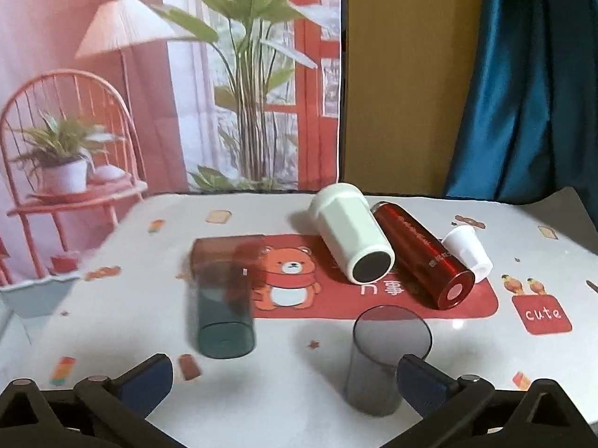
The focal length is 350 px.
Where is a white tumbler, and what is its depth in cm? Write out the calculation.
Position in the image: (352, 238)
Opposite edges: (327, 246), (376, 221)
Size in pixels = sqrt((376 - 327)^2 + (246 - 221)^2) = 55 px
True size ≈ 7.5 cm
Distance = focal length * true size / size in pixels = 350 * 7.5 / 55 = 47.7 cm
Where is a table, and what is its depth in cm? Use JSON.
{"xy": [289, 406], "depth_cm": 32.7}
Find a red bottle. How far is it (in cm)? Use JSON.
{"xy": [424, 257], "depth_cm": 42.6}
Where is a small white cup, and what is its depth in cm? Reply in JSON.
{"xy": [468, 250], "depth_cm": 43.7}
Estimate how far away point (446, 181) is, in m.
0.67
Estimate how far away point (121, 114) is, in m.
0.70
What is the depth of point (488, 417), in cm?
8.1
